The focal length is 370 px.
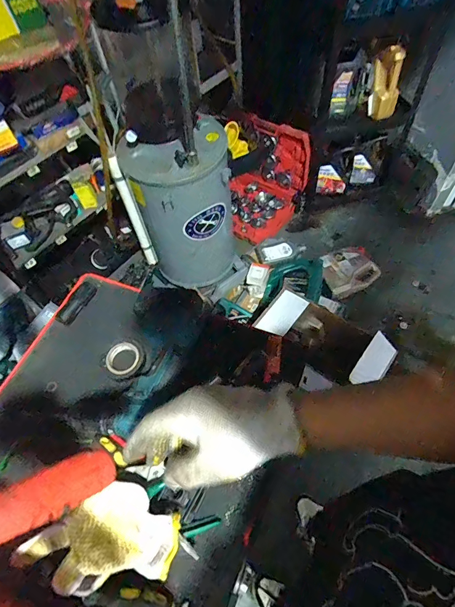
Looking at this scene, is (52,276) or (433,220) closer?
(52,276)

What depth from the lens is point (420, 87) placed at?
5.695 ft

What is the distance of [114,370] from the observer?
0.608 meters

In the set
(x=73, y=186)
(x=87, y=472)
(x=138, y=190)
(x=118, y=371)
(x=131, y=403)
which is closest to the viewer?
(x=87, y=472)

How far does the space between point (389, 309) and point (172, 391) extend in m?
1.419

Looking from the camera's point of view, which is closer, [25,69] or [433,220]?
[25,69]

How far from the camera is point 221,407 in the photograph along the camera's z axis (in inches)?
14.29

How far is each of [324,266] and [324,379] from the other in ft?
2.355

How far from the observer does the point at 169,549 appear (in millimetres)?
419

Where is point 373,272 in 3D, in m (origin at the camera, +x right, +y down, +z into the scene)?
(0.684, -0.146, 1.720)

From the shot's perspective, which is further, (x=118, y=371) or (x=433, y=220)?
(x=433, y=220)

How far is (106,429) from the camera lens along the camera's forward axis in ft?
1.685

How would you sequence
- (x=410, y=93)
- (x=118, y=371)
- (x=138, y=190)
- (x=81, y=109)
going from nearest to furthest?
(x=118, y=371) → (x=81, y=109) → (x=138, y=190) → (x=410, y=93)

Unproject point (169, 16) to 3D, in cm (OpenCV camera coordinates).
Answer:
(-13.4, -65.7, 84.1)

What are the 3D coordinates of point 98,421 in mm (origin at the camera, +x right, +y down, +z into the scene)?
(-184, 167, 523)

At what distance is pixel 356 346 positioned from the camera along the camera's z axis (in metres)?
1.338

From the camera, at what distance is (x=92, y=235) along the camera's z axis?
1727 millimetres

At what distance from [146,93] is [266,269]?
2.761 feet

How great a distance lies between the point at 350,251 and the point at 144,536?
5.173 feet

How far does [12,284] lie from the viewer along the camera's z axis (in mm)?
1829

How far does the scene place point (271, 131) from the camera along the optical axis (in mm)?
1884

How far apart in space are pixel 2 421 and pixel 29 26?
1286 mm

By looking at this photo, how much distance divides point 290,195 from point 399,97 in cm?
67.7
